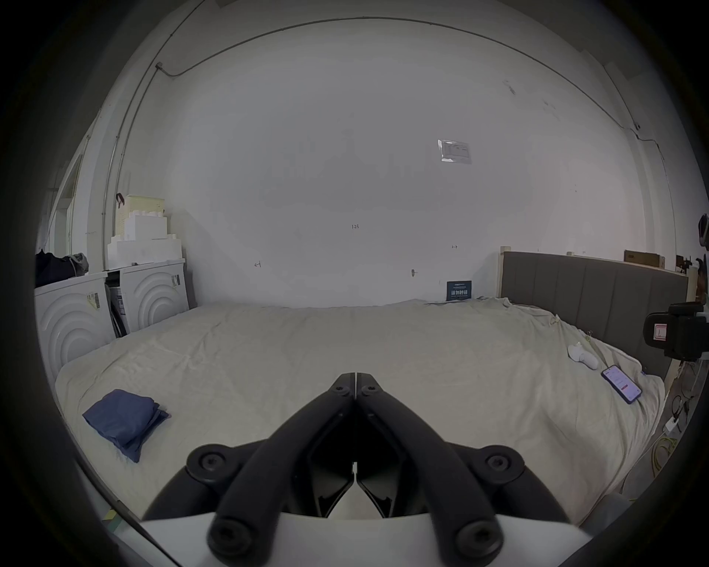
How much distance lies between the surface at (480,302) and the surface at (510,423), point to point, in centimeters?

about 89.3 cm

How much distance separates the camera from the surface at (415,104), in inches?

about 40.3 in

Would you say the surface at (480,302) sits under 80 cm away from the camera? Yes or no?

no

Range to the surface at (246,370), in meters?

about 0.506 m

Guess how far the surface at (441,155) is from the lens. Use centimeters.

about 109.0 cm

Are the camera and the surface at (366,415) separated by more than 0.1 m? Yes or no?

no

